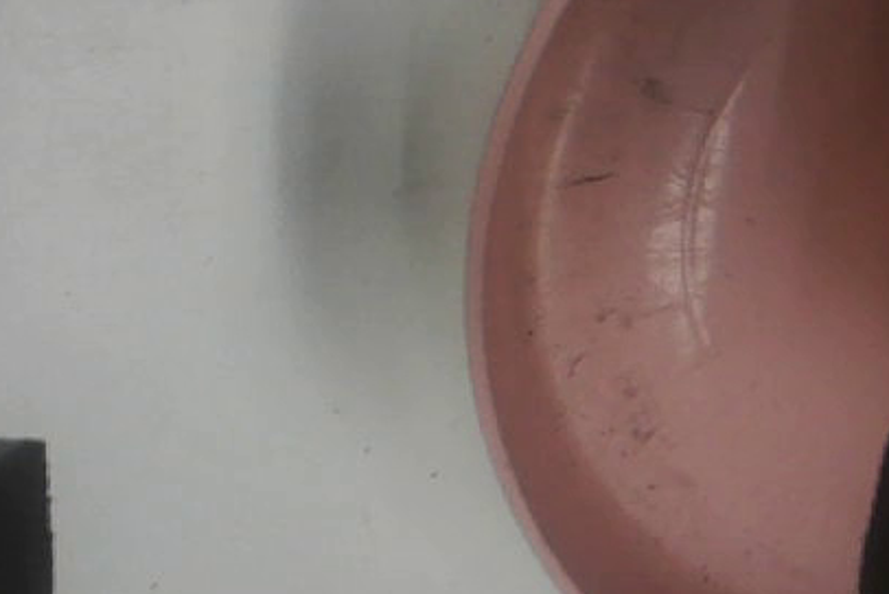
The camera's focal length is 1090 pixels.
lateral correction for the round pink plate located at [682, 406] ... Right.
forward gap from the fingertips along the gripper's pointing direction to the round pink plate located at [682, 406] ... 0.09 m.
